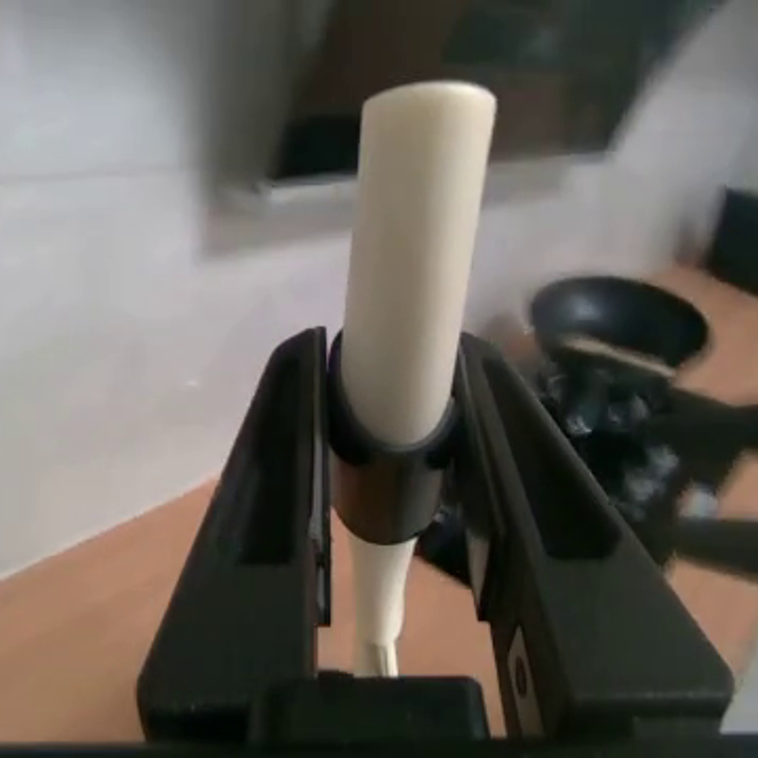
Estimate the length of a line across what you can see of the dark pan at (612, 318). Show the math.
Actual size ≈ 25.3 cm
Edge pixels: (528, 310), (708, 328)
Size in pixels = √((708 - 528)² + (328 - 310)²) = 181 px
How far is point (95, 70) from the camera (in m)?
0.60
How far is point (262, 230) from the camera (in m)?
0.78
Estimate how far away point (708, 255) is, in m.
1.54
